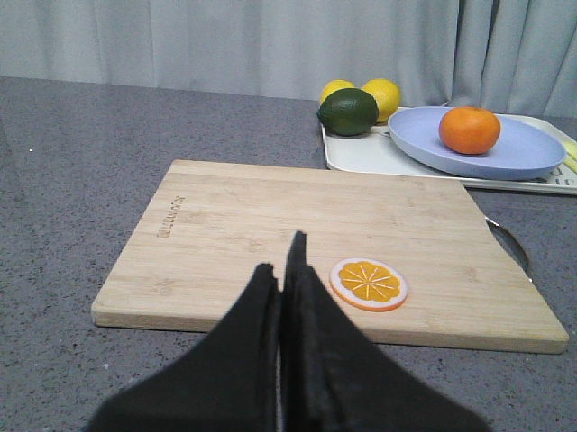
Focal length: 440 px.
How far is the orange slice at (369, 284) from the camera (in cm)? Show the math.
Real size ≈ 5.8 cm
Opposite edges: (330, 273), (406, 295)
Apparent size = √((406 − 330)² + (295 − 273)²) = 79 px
Depth = focal length × real size / apparent size = 440 × 5.8 / 79 = 32.3 cm
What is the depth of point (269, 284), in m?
0.107
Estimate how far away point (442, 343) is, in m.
0.308
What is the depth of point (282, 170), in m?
0.498
